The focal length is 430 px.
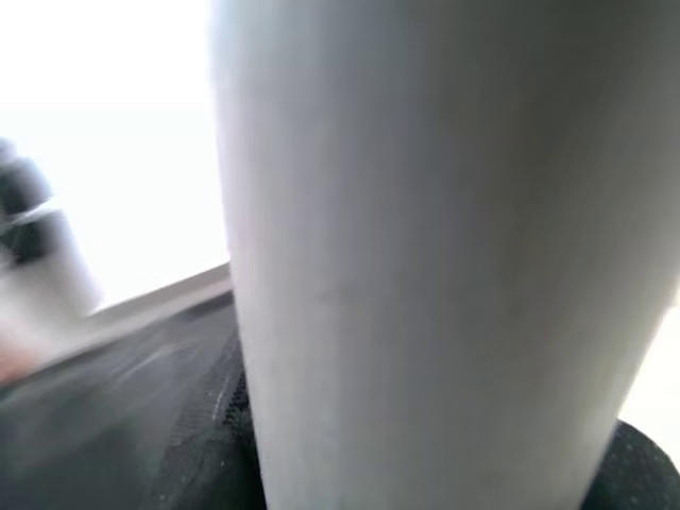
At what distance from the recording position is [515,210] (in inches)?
1.84

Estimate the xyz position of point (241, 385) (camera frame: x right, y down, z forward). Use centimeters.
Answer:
(-1.6, 2.2, 7.1)

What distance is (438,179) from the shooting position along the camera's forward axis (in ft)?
0.151

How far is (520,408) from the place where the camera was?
0.056 metres

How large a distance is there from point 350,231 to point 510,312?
0.021m

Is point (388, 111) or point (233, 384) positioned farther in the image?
point (233, 384)

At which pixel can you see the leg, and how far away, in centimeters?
[424,255], 5.0 centimeters

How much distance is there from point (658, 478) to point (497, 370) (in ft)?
0.099

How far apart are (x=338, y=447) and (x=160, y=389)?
190 millimetres

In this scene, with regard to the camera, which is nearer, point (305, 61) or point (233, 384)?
point (305, 61)

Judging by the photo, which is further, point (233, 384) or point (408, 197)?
point (233, 384)

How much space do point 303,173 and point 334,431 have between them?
3.7cm

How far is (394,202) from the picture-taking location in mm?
48

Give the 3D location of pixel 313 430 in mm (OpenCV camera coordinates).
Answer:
(-4, 26, 63)

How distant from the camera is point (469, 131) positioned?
44mm

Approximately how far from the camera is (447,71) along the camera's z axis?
0.141ft

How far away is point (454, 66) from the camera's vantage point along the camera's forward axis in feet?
0.140

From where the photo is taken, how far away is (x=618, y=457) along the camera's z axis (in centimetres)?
6.5
